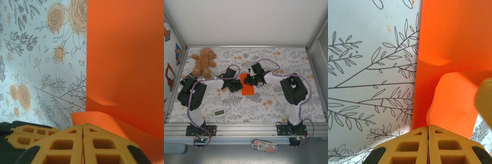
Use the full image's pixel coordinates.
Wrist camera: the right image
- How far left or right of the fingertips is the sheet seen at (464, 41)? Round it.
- right 3 cm
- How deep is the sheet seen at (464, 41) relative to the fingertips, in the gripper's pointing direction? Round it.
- 4 cm
